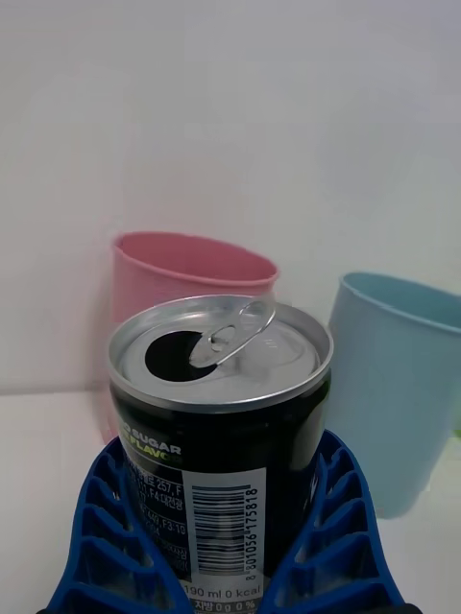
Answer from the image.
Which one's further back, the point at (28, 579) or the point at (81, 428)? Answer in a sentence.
The point at (81, 428) is the farther one.
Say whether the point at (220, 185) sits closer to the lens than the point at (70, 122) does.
nope
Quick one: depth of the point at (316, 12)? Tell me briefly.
42 cm or so.
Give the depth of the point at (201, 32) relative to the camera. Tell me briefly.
Around 39 cm.
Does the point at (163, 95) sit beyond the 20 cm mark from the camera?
yep
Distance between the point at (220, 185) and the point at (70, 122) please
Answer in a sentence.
I get 17 cm.
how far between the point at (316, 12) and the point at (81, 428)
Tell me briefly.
Approximately 55 cm.
